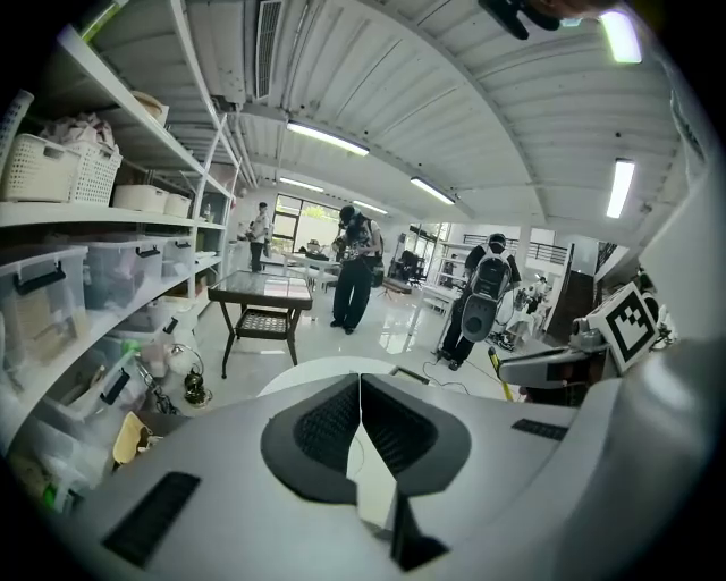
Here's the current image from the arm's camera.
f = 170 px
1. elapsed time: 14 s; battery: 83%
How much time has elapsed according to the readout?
14 s
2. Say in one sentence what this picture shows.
A wide-angle view from a gripper shows a bright white workshop-like room with storage shelves, tables and several people standing in it.
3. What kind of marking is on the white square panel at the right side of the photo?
A black-and-white fiducial marker pattern
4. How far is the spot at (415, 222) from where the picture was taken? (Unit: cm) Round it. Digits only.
461
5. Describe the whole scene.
A fisheye camera looks past the black-padded jaws of a gripper into a bright room with a ribbed white ceiling and strip lights. Shelves holding baskets and clear plastic bins line the left side, and a dark-framed table stands on the shiny floor. A few people stand further back, including one wearing a large backpack-like device.
